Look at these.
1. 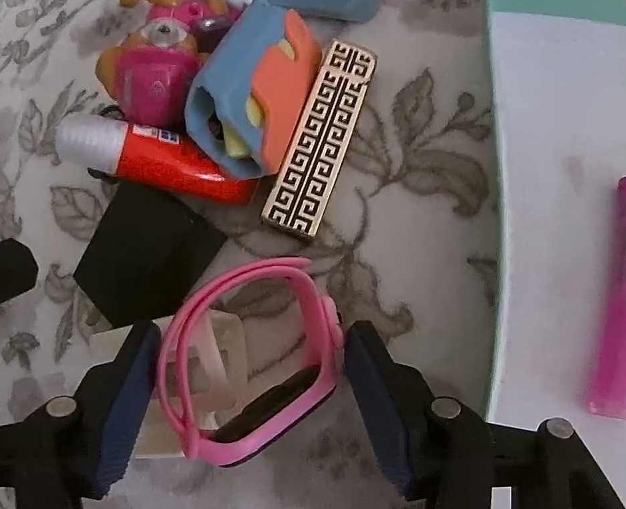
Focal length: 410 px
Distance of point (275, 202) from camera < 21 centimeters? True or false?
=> true
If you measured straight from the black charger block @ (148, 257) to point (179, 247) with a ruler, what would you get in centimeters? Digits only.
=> 1.3
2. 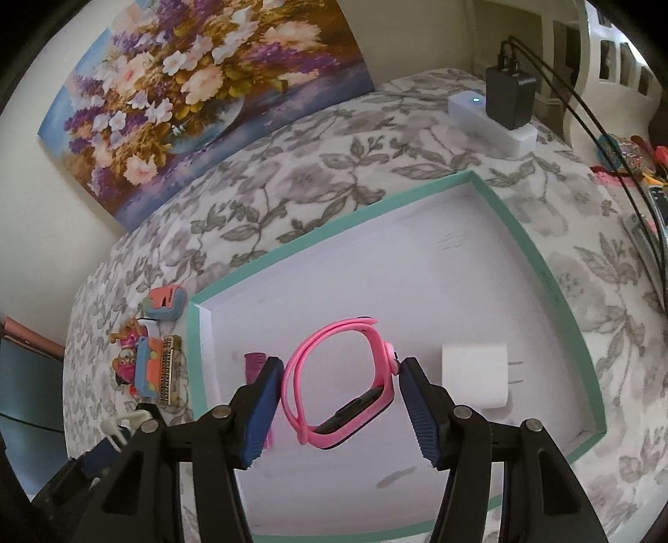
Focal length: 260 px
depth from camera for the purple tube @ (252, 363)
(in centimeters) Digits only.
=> 19.6
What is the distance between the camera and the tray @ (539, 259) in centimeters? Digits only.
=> 13.8
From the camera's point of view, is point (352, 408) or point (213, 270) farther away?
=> point (213, 270)
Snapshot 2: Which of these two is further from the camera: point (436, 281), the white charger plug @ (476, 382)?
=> point (436, 281)
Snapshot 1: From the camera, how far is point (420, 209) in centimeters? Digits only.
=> 14.3
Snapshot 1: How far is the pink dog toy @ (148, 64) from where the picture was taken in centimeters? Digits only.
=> 11.8
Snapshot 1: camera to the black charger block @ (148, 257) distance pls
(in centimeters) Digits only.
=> 13.5
